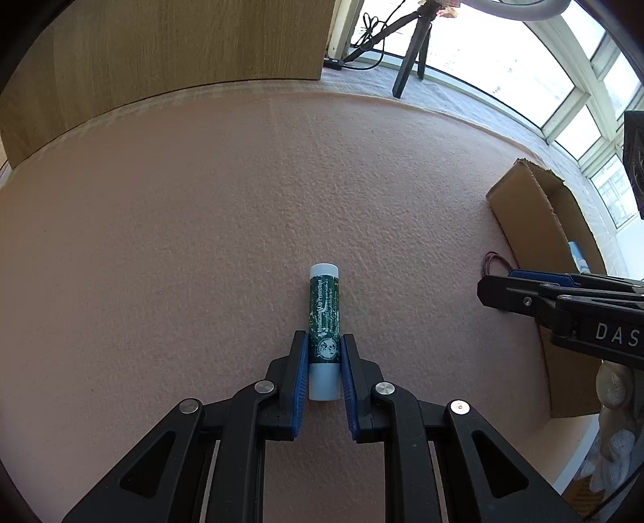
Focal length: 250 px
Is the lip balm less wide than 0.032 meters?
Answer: yes
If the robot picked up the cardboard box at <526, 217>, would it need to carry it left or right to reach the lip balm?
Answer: left
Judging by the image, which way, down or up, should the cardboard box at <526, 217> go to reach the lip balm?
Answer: down
